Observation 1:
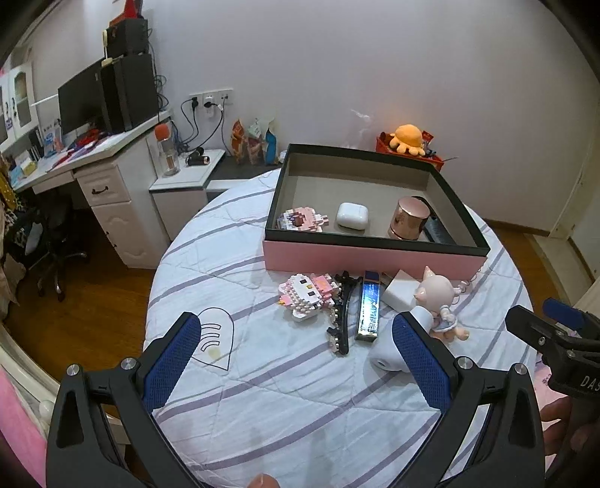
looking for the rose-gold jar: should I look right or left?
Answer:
right
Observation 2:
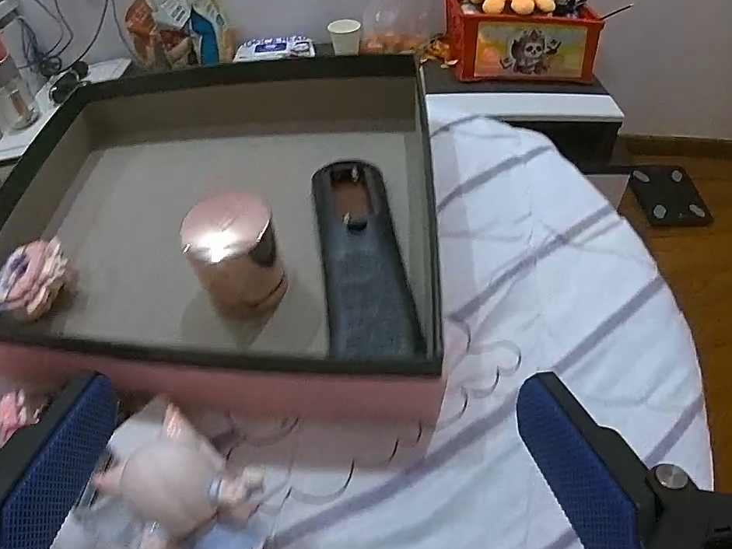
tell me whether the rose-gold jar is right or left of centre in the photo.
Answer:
left
